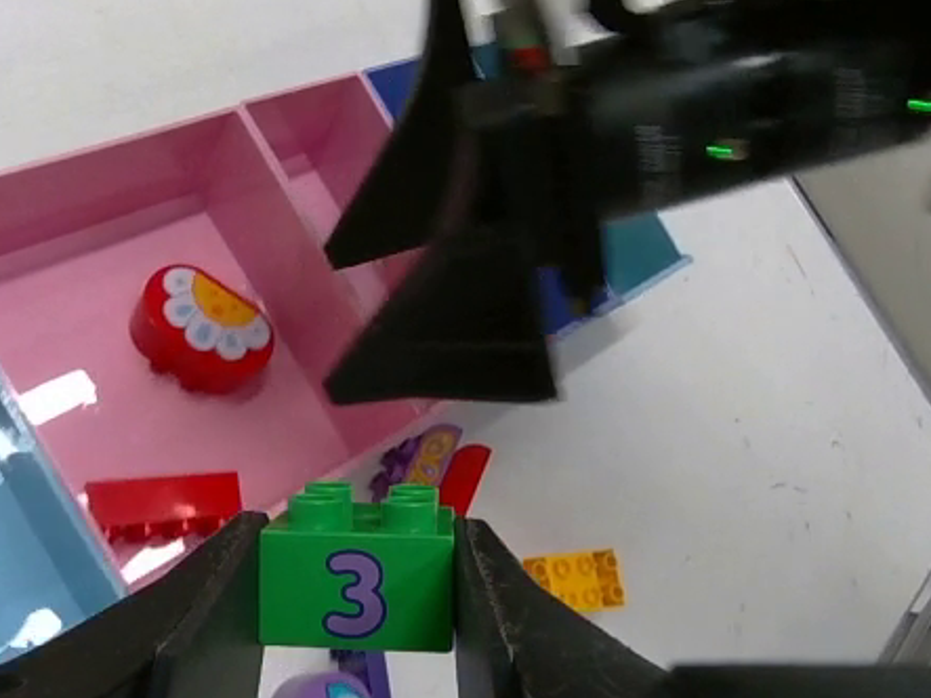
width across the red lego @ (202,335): 6 cm
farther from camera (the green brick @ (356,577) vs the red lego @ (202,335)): the red lego
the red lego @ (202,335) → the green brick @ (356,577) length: 26 cm
